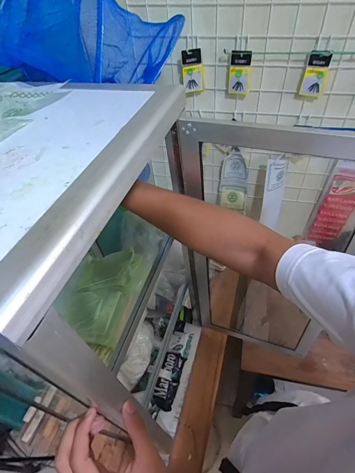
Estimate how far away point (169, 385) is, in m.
0.69
